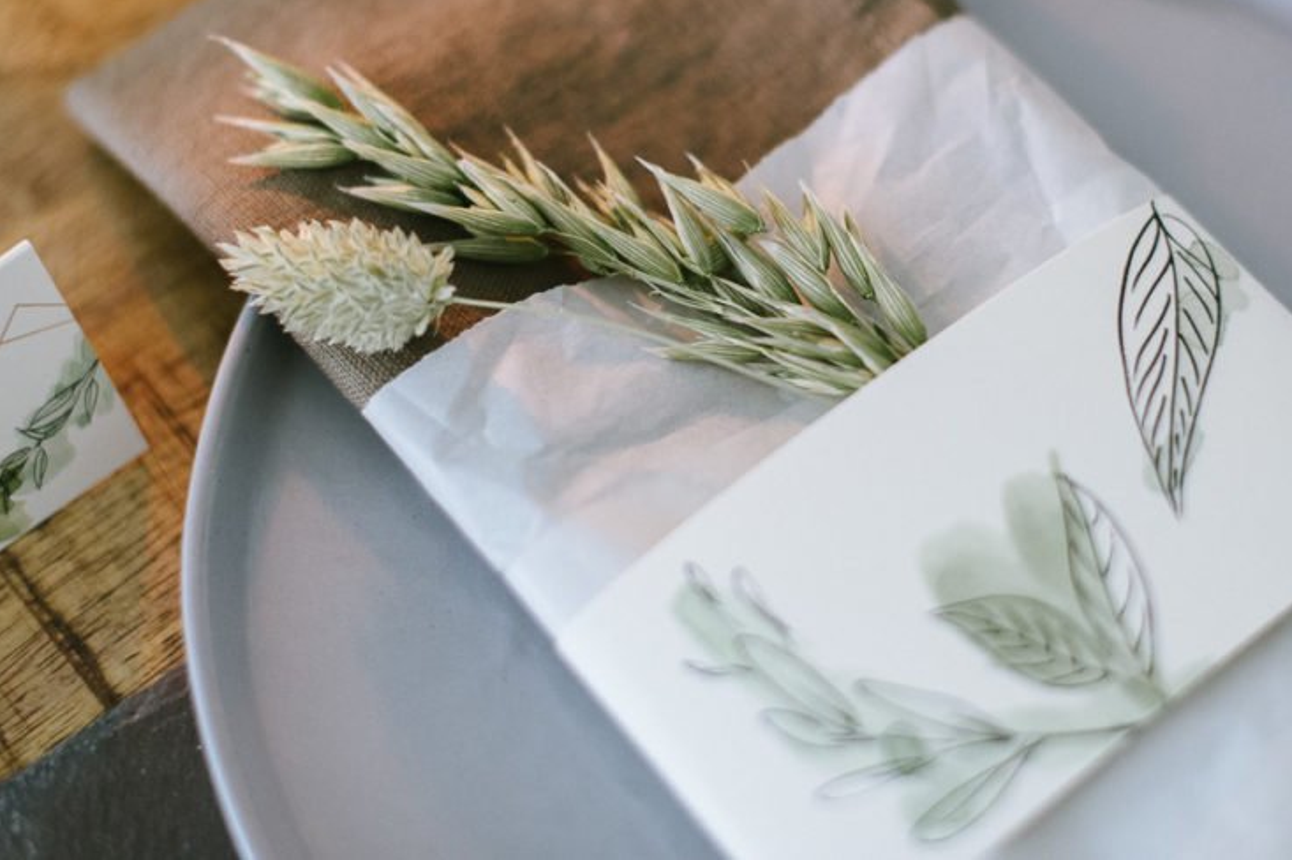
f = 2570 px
(1) Need to know the nearer one: the beige linen napkin at x=538, y=13 or the white dried flower at x=344, y=281. Return JSON.
Solution: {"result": "white dried flower"}
(2) Can you estimate how wide the white dried flower at x=344, y=281 actually is (centimetres)? Return JSON.
Solution: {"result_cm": 1.8}
(3) From where this photo was taken, how far away is the dried flower at x=607, y=229 (centimetres)? Return JSON.
Solution: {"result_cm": 38.1}
